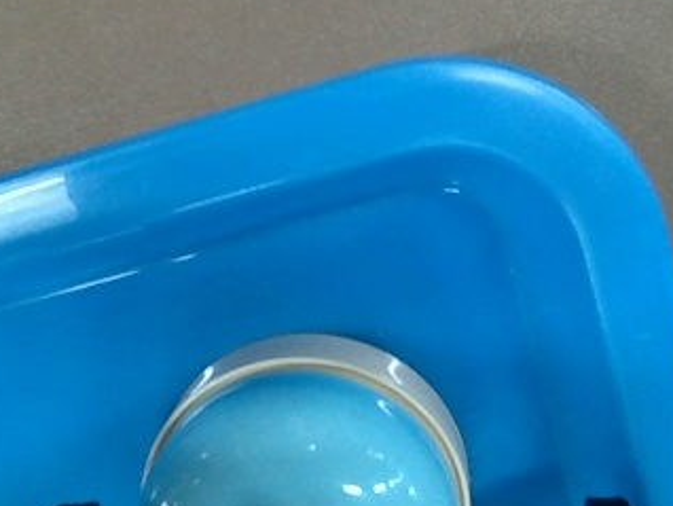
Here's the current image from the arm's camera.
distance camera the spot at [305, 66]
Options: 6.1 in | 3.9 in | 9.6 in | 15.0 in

6.1 in

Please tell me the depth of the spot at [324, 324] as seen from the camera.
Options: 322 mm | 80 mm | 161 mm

161 mm

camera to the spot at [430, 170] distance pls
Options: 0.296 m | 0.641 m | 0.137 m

0.137 m

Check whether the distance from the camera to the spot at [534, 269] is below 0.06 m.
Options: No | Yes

No

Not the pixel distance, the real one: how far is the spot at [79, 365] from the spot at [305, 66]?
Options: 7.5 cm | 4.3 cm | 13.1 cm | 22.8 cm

7.5 cm

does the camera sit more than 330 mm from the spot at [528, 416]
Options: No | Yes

No

